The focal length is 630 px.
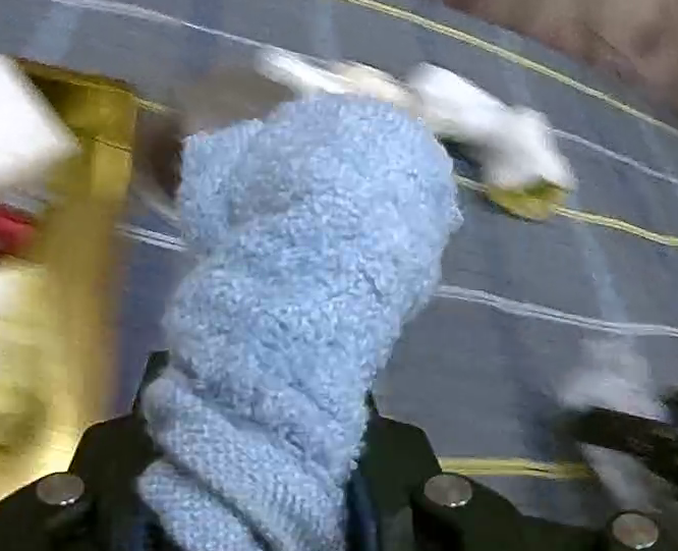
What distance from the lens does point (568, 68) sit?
0.673 meters

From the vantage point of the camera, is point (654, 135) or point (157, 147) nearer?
point (157, 147)

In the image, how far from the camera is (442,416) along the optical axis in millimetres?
320

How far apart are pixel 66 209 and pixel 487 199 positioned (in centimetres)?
29.7

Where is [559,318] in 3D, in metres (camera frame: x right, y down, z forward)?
(0.151, 0.031, 0.409)

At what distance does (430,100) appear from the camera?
0.449 meters

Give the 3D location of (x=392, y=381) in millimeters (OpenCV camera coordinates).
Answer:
(28, 55, 322)

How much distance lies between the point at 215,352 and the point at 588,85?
2.313ft

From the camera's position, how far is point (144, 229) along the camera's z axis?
1.054 feet

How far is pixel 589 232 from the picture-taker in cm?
49.2

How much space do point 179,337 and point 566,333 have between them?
360mm

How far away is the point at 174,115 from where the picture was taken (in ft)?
1.105

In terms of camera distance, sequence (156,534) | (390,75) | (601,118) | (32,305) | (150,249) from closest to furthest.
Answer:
(156,534), (32,305), (150,249), (390,75), (601,118)

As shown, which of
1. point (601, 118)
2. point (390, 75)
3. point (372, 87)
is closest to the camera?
point (372, 87)

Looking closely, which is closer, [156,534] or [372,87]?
[156,534]

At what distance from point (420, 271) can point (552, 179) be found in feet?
1.213

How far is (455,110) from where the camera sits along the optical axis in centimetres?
45.0

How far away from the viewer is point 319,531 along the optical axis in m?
0.082

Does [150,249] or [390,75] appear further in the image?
[390,75]

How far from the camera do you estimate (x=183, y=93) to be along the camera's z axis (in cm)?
33.8

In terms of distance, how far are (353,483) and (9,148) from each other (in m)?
0.244

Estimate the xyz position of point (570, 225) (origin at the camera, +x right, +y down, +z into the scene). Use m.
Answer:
(0.190, -0.036, 0.487)

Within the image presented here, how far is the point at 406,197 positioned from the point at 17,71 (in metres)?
0.280
